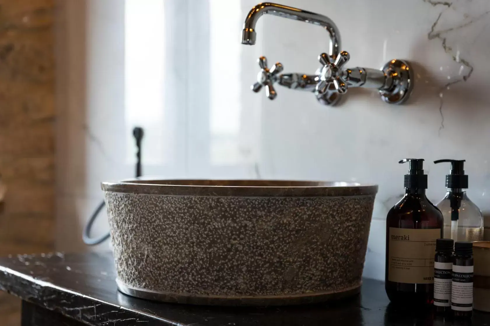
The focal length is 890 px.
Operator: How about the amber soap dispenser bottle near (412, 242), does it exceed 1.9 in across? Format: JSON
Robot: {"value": true}
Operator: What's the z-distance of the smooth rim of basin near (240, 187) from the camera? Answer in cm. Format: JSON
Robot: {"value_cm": 128.0}
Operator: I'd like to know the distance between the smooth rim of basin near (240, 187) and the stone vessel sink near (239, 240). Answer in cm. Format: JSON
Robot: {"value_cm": 7.8}
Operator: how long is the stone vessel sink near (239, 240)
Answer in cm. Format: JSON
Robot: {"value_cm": 37.7}
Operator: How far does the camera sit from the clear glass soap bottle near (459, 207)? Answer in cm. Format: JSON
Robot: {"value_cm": 136.0}
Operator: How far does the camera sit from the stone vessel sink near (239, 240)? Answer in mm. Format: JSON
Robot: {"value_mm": 1296}
